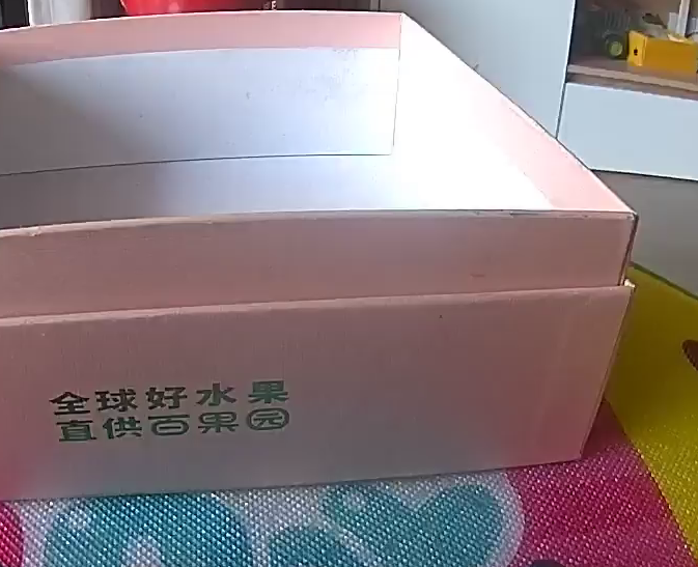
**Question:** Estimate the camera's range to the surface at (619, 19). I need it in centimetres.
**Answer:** 184.3

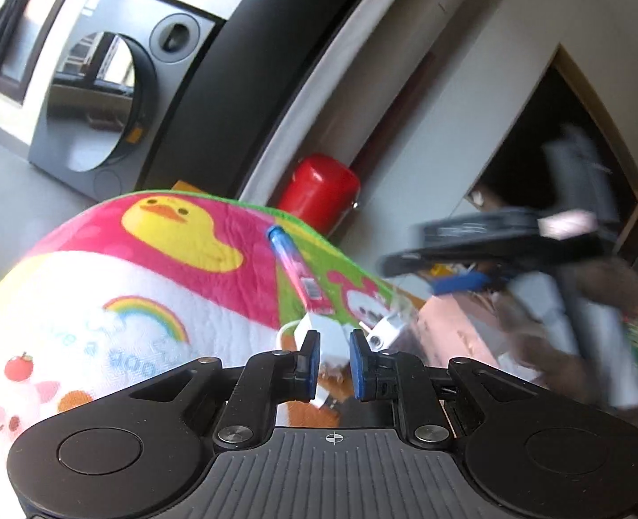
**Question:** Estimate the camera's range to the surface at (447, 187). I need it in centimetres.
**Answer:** 168.0

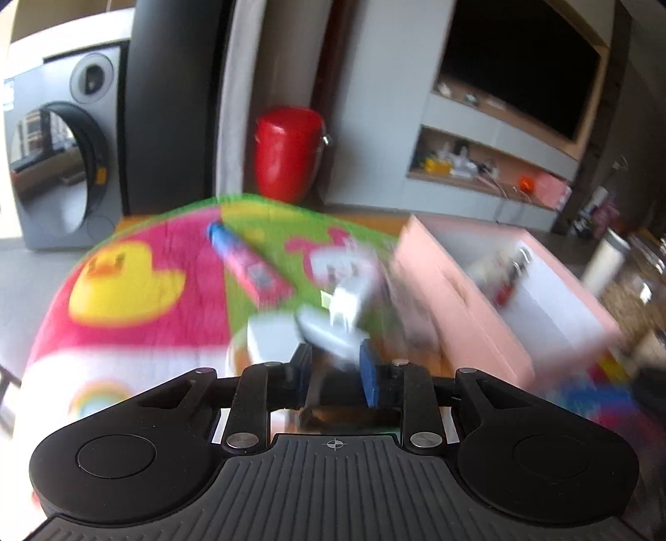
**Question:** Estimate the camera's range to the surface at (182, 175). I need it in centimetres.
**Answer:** 100.9

